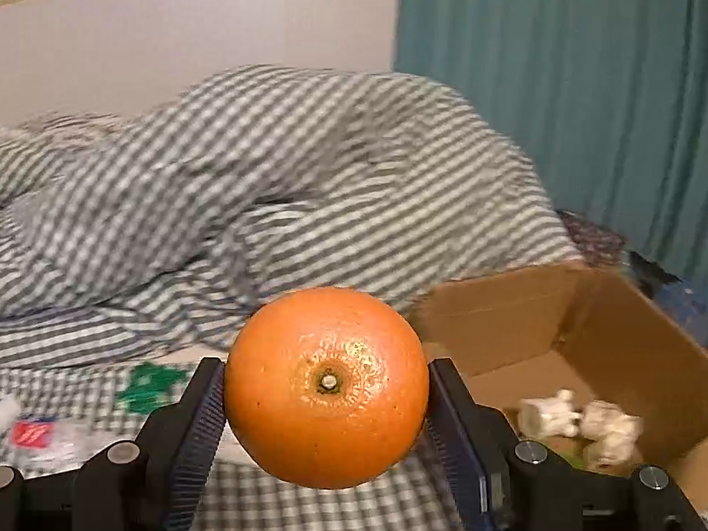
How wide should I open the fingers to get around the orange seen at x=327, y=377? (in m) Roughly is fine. 0.05
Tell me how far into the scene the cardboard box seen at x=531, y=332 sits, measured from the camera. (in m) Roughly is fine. 0.50
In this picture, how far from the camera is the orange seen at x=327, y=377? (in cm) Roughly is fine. 10
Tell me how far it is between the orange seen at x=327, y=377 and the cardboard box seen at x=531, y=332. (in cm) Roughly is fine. 49
